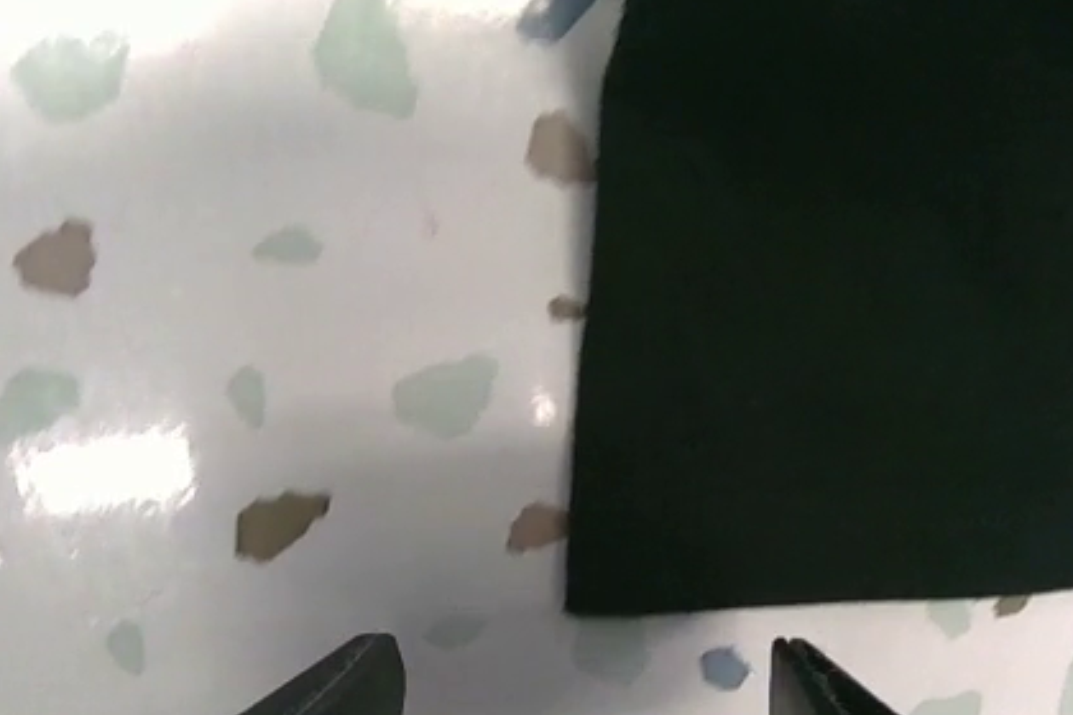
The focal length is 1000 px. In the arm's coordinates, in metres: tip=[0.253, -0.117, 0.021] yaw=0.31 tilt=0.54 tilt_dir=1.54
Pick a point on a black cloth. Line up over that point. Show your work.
Black cloth: at (1015, 243)
Going straight down, the gripper lands at: (568, 619)
Offset right in the image ≈ 0.070 m
Offset up in the image ≈ 0.059 m
Image right, in the arm's axes = (cos(yaw), sin(yaw)) = (cos(0.31), sin(0.31)) = (0.952, 0.305)
Image up, in the arm's axes = (-sin(yaw), cos(yaw)) = (-0.305, 0.952)
Move = offset right × image right + offset up × image up = 0.070 × (0.952, 0.305) + 0.059 × (-0.305, 0.952) = (0.049, 0.078) m
New position = tip + move = (0.253, -0.117) + (0.049, 0.078) = (0.302, -0.039) m
Distance to move = √(0.049² + 0.078²) = 0.092 m
Lined up to begin with (within 0.02 m)? 0.092 ≥ 0.02, so no
